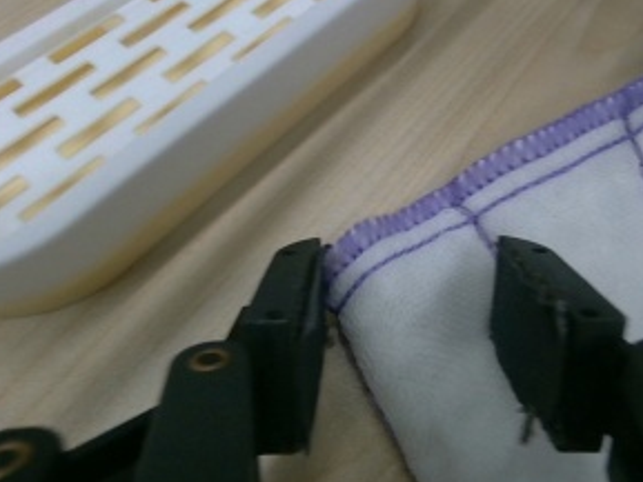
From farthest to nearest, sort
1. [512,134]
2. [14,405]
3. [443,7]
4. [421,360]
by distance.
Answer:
[443,7], [512,134], [14,405], [421,360]

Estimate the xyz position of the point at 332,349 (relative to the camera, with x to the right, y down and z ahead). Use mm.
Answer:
(2, 22, 96)

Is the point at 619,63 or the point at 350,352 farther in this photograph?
the point at 619,63

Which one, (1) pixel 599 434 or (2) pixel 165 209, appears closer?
(1) pixel 599 434

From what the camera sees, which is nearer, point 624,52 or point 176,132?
point 176,132

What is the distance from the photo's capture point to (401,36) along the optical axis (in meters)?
0.147

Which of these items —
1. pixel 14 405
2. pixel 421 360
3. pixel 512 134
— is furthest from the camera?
pixel 512 134

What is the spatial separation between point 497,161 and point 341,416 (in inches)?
2.59

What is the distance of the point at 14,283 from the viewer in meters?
0.101

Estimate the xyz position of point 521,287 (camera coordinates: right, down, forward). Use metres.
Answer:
(0.033, 0.008, 0.077)

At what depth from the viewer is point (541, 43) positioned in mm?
144

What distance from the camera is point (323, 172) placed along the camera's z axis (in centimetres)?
12.8

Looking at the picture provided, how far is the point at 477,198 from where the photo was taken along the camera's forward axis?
101mm

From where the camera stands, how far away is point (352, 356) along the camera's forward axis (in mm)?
98

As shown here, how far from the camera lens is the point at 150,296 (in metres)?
0.116

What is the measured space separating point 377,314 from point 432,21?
10.5 cm

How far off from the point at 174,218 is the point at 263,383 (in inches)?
2.44

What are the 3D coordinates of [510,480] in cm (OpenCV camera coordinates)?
(3.2, 4.1, 7.9)

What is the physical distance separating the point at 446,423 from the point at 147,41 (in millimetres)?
121

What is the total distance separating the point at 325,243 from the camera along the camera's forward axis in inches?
4.57

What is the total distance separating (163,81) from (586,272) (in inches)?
4.37

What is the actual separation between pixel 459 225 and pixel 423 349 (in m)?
0.028

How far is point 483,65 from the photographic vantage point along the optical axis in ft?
0.462
